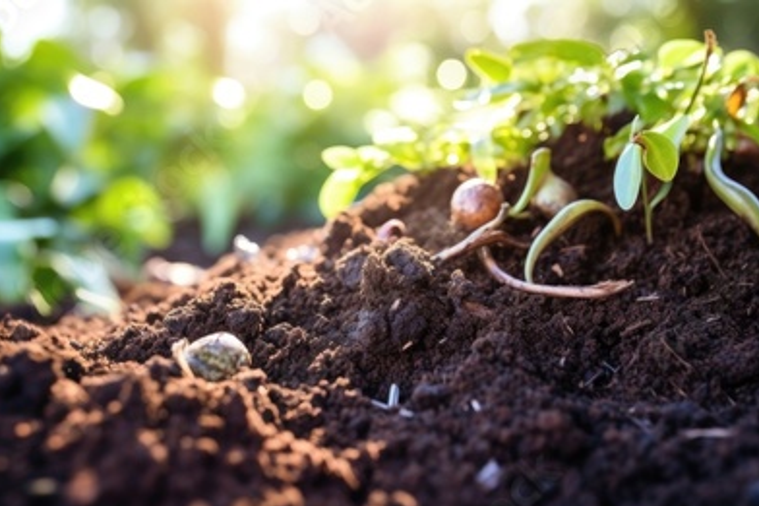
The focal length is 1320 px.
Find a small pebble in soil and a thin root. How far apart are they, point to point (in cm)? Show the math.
Small pebble in soil: at (212, 355), depth ≈ 46.2 cm
Thin root: at (552, 289), depth ≈ 48.9 cm
Gap across the image ≈ 12.5 cm
Depth gap = 48.9 - 46.2 = 2.7 cm
Straight-line distance = sqrt(gap across the image^2 + depth gap^2) = sqrt(12.5^2 + 2.7^2) = 12.8 cm
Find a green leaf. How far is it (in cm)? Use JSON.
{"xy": [740, 196], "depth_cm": 49.9}
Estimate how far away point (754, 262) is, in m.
0.504
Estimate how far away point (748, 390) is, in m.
0.448
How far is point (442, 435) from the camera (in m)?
0.424
